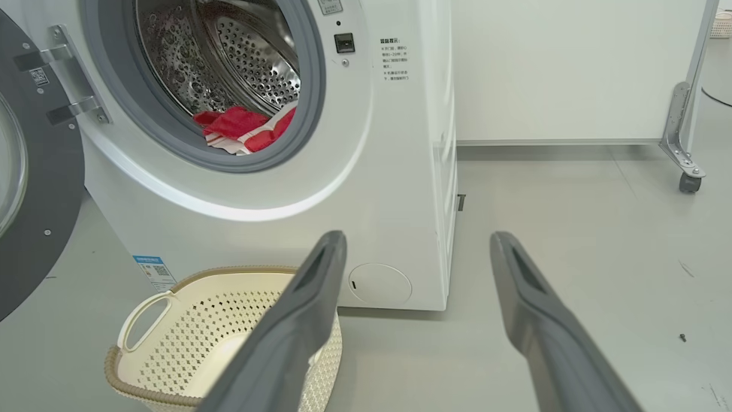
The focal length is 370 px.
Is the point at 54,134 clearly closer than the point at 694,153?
Yes

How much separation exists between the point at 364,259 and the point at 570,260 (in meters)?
0.402

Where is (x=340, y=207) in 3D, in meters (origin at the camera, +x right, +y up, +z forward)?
(-0.033, -0.003, 0.501)

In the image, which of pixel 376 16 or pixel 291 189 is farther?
pixel 291 189

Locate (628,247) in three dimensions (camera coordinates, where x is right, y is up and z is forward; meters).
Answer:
(0.504, -0.081, 0.666)

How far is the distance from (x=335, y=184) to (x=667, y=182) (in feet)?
2.731

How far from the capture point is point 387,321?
61.2 cm

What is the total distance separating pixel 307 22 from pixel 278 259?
343 mm

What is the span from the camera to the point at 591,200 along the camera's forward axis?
0.811 meters

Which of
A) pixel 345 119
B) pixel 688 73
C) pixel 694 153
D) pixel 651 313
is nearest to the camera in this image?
pixel 345 119

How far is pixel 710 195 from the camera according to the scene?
2.469 ft

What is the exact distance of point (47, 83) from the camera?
0.463 meters

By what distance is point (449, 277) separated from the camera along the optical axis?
615 mm

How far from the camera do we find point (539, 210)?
0.805 meters

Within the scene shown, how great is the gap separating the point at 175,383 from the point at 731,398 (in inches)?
29.58

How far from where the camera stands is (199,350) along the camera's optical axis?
1.951 feet

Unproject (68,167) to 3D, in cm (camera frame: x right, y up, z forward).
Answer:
(-37.0, 4.8, 48.7)

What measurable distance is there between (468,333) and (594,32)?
704mm

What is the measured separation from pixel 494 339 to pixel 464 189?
1.491 feet

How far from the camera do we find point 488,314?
0.590m

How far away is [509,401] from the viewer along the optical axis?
1.531ft

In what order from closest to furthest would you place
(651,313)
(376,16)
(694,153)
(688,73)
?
(376,16) → (651,313) → (688,73) → (694,153)

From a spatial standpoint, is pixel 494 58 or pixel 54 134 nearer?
pixel 54 134
